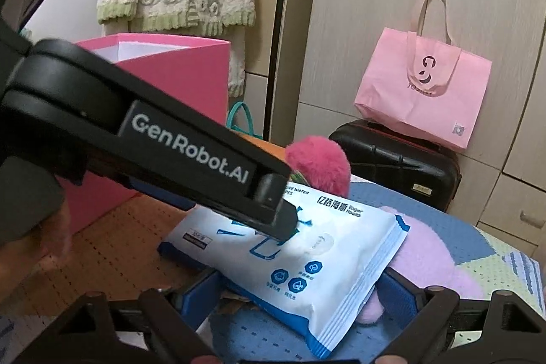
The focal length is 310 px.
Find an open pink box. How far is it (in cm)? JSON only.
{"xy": [186, 71], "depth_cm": 23.0}
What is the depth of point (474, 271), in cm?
21.2
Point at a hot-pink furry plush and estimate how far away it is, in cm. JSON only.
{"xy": [319, 160], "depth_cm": 20.8}
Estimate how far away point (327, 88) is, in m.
0.951
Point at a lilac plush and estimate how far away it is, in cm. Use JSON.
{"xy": [425, 252], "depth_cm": 16.5}
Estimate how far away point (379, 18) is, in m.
0.771
